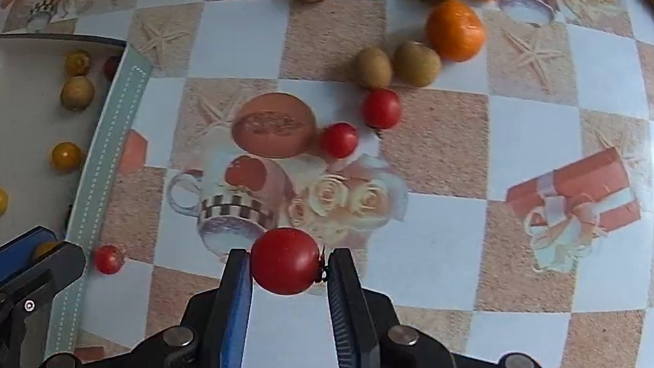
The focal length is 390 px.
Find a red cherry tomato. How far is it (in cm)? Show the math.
Pixel: (284, 256)
Edge pixels: (285, 228), (285, 294)
Span in the image = 294 - 228 = 66 px
Real span: about 2.1 cm
Distance = focal length * real span / span in the image = 390 * 2.1 / 66 = 12.4 cm
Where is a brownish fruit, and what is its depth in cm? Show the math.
Pixel: (415, 63)
Edge pixels: (395, 51), (437, 76)
Span in the image = sqrt((437 - 395)^2 + (76 - 51)^2) = 49 px
Real span: about 2.7 cm
Distance = focal length * real span / span in the image = 390 * 2.7 / 49 = 21.5 cm
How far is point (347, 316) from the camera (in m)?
0.085
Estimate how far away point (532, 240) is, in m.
0.189
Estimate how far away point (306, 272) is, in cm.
11.8
